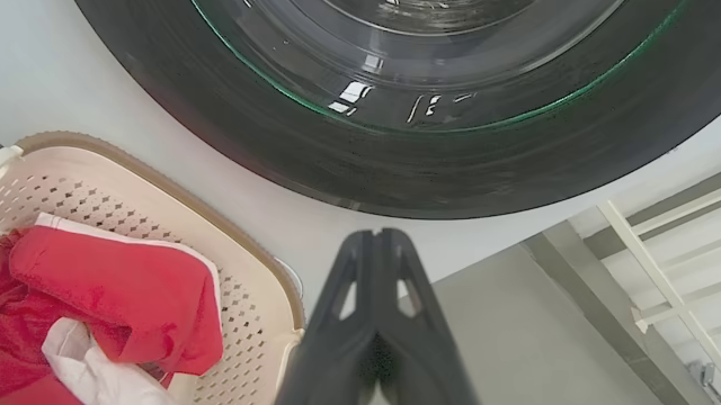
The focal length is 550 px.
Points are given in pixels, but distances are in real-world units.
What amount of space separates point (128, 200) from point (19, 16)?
0.17 metres

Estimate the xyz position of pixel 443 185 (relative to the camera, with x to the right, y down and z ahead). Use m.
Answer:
(0.060, -0.013, 0.402)

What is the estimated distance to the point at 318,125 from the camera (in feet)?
1.33

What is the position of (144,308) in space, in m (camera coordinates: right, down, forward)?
(-0.155, 0.075, 0.405)

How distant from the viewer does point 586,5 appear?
1.145 feet

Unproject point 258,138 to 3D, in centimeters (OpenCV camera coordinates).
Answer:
(-7.6, -4.8, 40.9)

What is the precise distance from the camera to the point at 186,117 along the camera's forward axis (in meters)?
0.41

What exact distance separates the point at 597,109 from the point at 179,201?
34.3 cm

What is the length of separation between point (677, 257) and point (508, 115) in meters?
1.28

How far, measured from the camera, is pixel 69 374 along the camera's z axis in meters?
0.39

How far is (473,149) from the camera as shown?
1.291 ft

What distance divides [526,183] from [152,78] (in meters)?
0.28

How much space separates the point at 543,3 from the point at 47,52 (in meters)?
0.38

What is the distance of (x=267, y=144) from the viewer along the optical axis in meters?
0.41

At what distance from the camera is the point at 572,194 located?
37.6 centimetres

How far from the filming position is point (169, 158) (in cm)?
48.2

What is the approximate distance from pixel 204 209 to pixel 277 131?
12.7cm

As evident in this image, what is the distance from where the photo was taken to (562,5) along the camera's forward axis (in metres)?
0.36
